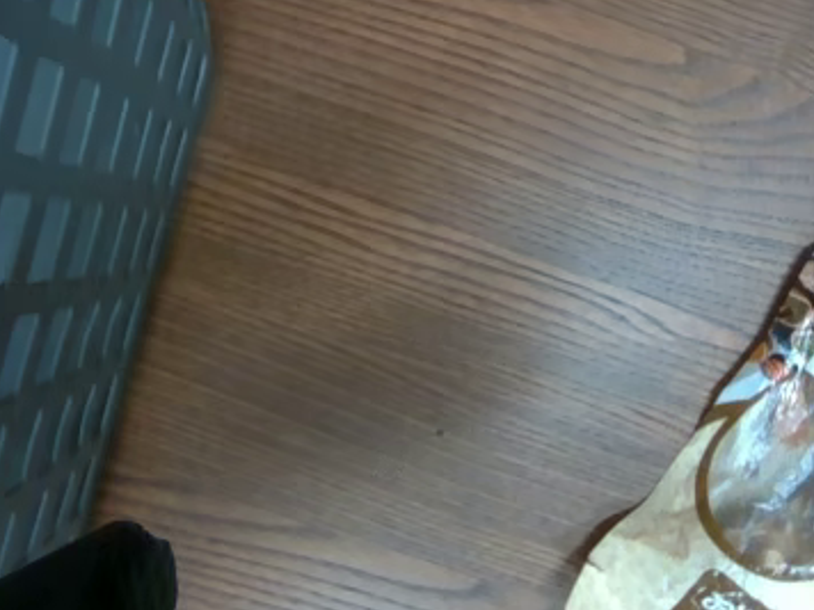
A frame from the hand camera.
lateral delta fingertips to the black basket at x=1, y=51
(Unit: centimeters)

I'd say 12.7 cm left.

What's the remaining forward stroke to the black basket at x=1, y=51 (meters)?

Approximately 0.119 m.

